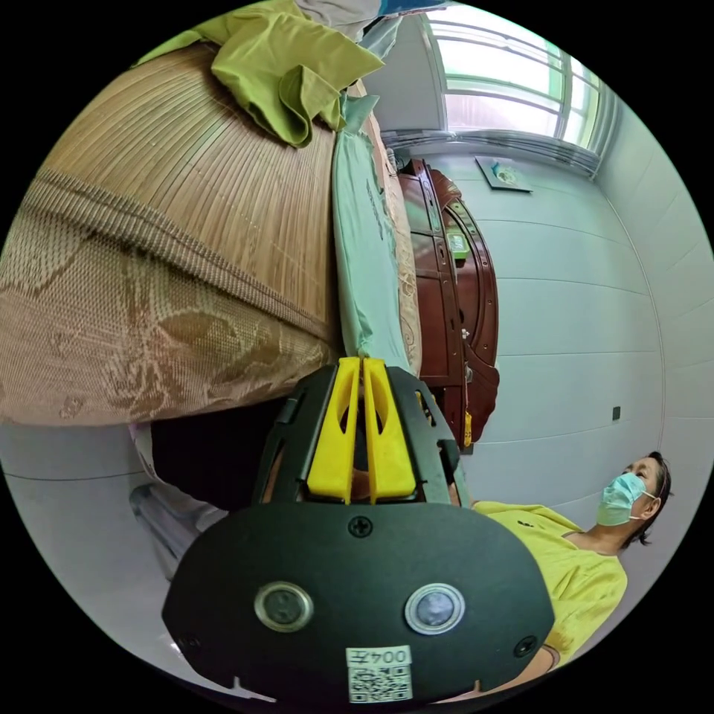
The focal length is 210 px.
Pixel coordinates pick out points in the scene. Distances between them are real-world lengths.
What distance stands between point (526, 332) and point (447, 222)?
1.309 m

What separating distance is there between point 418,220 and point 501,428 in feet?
6.557

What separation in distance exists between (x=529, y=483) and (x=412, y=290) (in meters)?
2.071

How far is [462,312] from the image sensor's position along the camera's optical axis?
1562 mm

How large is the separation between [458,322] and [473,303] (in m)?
0.372

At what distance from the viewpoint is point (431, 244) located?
152.0 cm

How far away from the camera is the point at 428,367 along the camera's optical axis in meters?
1.330

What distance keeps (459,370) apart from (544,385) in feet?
3.387

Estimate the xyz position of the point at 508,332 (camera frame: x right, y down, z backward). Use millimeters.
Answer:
(1351, -282, -1633)

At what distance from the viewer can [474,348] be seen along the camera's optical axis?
1559 mm

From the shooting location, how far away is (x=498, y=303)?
167.8cm

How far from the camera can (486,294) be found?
158.4cm

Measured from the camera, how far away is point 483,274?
160.1 centimetres

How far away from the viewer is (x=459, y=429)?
51.15 inches

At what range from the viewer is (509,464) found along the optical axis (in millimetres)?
1503

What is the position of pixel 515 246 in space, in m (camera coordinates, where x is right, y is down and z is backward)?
(1.620, -1.232, -1.640)

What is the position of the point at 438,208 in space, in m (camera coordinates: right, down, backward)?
(0.735, -1.478, -1.592)

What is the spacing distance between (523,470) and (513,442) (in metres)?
0.323
